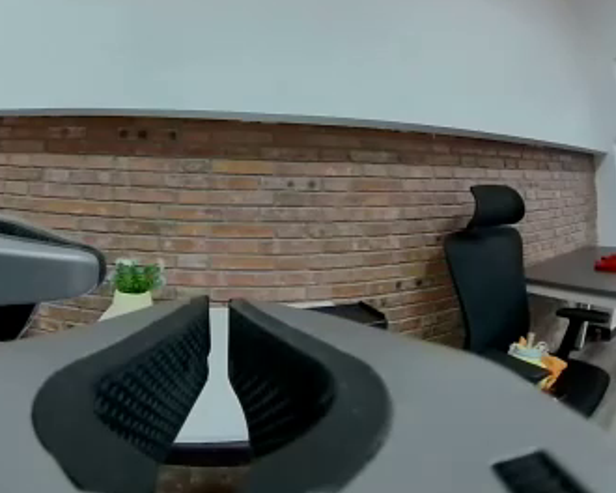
<question>Say whether the point at (x=204, y=120) sits closer to the lens than the point at (x=172, y=40) does.</question>
<answer>no</answer>
<question>Is the point at (x=187, y=193) less than 40 cm out from the lens?</question>
<answer>no</answer>
<question>Of the two, the point at (x=200, y=79) and the point at (x=353, y=225), which is closest to the camera?</question>
<answer>the point at (x=200, y=79)</answer>
